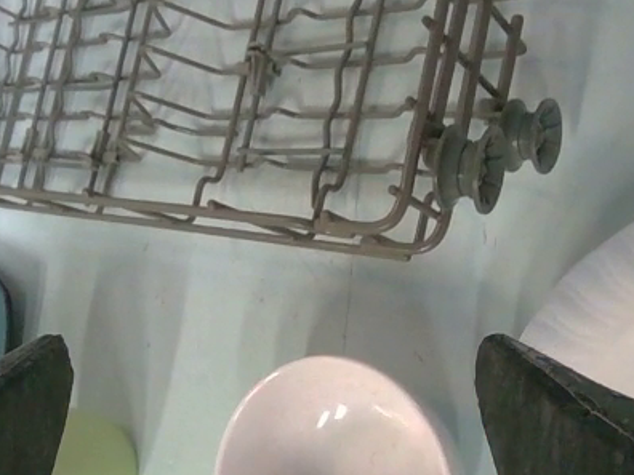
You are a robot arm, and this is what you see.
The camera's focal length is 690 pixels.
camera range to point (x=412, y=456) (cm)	29.9
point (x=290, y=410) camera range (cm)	30.1
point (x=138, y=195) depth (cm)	44.5
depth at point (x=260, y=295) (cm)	37.4
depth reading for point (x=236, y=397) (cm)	36.9
